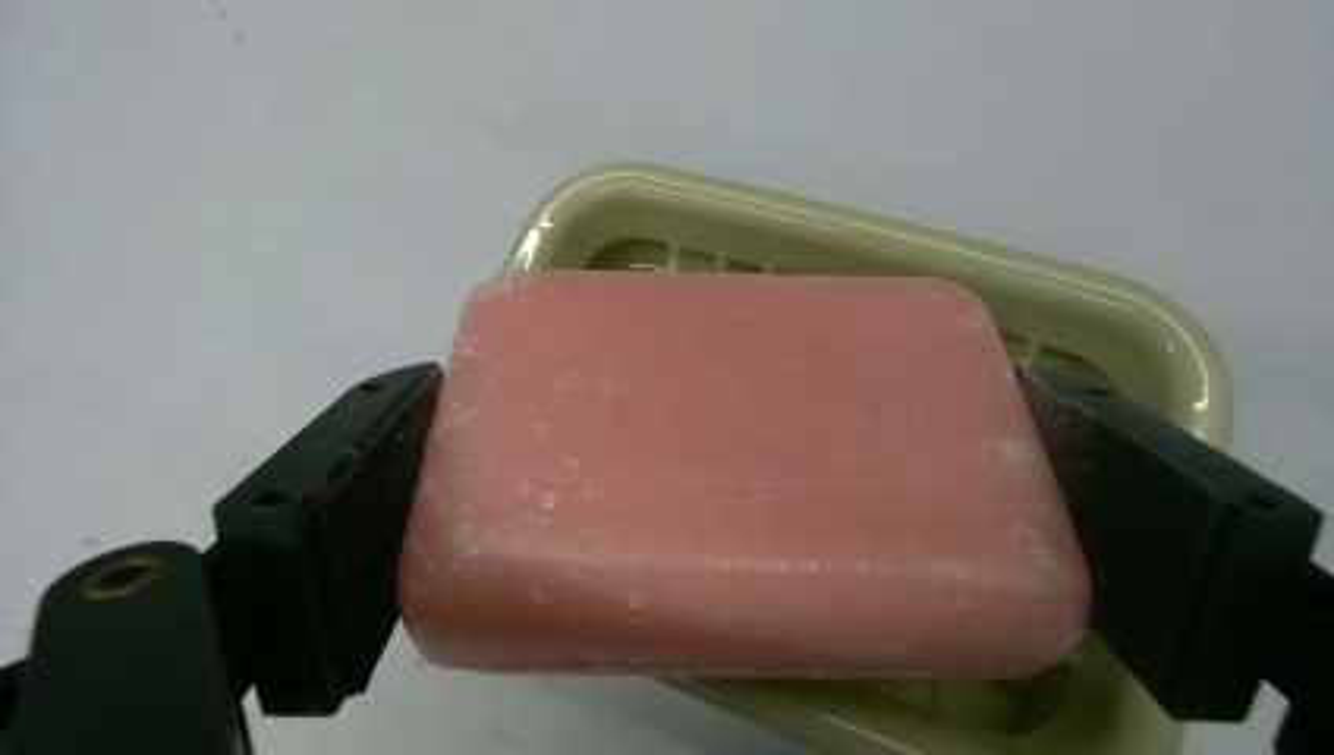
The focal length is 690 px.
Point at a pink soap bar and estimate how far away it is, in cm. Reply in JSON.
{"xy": [737, 495], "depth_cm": 7.5}
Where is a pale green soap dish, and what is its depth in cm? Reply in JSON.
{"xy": [630, 215], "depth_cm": 13.7}
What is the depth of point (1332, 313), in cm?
13.5
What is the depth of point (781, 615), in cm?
6.9
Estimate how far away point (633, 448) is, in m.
0.08
